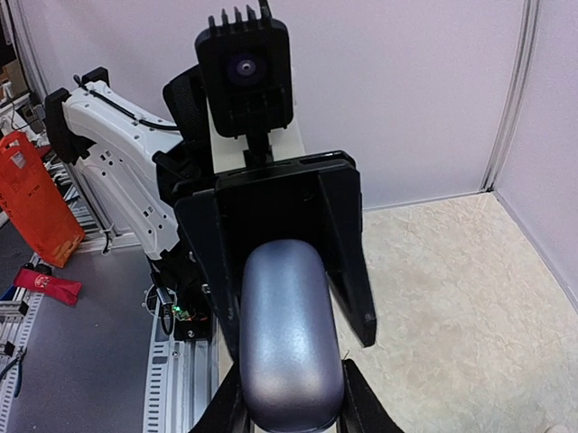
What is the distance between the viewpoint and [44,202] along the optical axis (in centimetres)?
55.9

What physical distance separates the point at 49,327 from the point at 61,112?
1.619 feet

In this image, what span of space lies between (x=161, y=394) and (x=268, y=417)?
0.473 m

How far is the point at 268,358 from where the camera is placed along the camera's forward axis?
0.067 meters

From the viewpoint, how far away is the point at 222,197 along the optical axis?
0.148m

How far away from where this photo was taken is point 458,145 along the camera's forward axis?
66.0cm

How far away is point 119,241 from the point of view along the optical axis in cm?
67.9

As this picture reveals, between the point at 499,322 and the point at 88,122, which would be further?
the point at 499,322

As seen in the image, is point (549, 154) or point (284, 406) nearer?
point (284, 406)

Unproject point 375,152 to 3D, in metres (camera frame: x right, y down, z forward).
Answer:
(0.185, -0.137, 0.646)

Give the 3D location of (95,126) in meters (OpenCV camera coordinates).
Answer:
(-0.224, -0.102, 0.295)

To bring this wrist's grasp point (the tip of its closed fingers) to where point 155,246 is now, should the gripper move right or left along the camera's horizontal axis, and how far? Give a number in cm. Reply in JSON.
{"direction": "left", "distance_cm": 19.9}

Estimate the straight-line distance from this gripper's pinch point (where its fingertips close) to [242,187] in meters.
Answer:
0.089

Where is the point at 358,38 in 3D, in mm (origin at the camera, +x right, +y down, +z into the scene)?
(120, -315, 477)

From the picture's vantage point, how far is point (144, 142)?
0.927 ft

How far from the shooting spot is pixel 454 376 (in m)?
0.395

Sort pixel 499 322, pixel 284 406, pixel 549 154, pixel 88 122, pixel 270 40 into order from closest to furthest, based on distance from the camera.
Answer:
pixel 284 406, pixel 270 40, pixel 88 122, pixel 499 322, pixel 549 154

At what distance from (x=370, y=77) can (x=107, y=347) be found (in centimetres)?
71.7

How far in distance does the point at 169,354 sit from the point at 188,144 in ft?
1.285

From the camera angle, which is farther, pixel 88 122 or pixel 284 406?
pixel 88 122

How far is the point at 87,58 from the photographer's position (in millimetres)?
427

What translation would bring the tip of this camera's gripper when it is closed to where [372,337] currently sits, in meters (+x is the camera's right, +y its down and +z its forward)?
(0.030, -0.006, 0.015)

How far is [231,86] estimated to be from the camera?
12.0 cm

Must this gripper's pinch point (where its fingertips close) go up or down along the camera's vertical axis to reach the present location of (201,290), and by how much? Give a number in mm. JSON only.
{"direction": "down", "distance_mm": 74}

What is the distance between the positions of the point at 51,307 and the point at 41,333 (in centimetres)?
7.0

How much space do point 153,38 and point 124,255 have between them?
1.566 ft

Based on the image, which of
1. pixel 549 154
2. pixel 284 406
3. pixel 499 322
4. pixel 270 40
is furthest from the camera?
pixel 549 154
